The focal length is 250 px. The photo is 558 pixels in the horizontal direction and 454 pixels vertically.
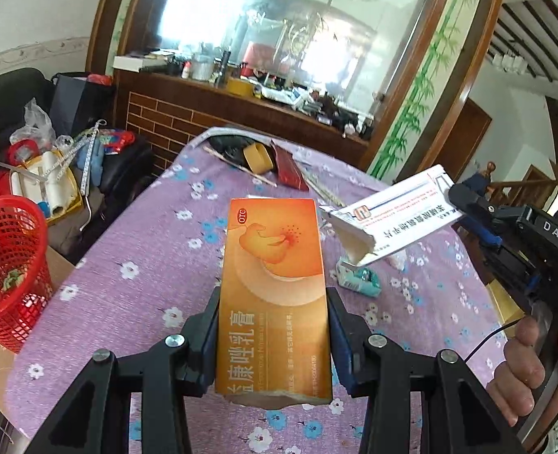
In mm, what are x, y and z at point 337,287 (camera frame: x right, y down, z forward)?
(90, 92, 372)

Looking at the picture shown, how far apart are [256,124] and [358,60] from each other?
1.778 feet

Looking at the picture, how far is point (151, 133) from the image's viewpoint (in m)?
0.978

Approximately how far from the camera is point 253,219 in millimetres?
121

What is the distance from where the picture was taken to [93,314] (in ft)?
0.649

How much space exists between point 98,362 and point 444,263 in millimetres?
743

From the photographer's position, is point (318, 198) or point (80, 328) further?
point (318, 198)

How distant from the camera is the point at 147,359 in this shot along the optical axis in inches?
2.47

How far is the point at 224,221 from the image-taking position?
39.5 centimetres

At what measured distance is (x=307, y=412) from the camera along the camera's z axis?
20.9cm

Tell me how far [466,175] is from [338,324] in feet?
16.761

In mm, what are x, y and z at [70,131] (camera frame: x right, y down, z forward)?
(-881, -413, 737)

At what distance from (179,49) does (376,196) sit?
4.075 ft

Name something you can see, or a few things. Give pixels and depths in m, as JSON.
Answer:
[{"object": "wooden counter", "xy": [241, 116], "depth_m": 0.876}, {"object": "orange ointment box", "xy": [273, 288], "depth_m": 0.101}, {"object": "purple flowered table", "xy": [142, 259], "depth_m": 0.279}]

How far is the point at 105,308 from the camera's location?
0.688 ft

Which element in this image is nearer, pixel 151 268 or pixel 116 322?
pixel 116 322

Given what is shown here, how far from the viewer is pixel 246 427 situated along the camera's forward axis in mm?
177

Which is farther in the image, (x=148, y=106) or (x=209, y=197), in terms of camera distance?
(x=148, y=106)
